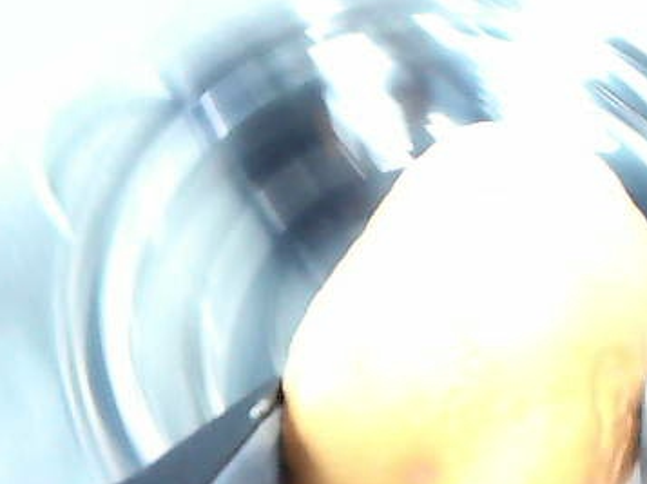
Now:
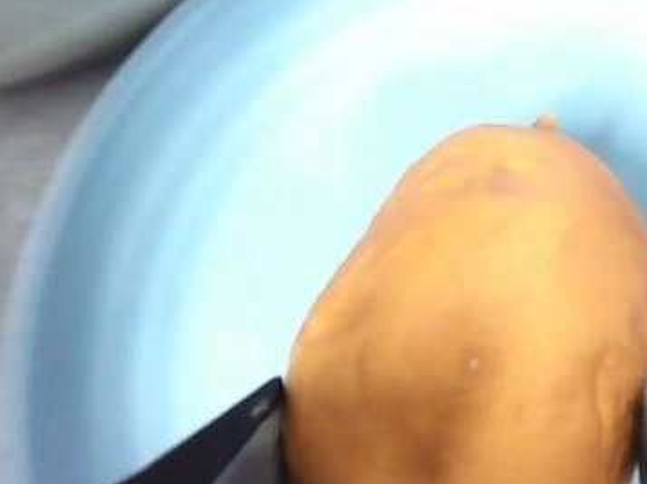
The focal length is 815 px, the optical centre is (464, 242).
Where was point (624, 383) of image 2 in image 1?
moved
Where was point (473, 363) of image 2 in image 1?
moved
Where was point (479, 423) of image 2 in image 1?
moved
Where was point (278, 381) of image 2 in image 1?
on the gripper
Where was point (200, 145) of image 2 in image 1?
out of view
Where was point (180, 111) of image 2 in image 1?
out of view
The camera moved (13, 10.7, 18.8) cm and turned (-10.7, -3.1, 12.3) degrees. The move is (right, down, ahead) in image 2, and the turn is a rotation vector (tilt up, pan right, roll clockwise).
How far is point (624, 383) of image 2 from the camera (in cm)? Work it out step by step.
In image 1: it moved, so can't triangulate
Depth by eye ≈ 11.6 cm
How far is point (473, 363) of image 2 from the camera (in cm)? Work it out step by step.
In image 1: it moved, so can't triangulate
Depth by eye ≈ 10.5 cm
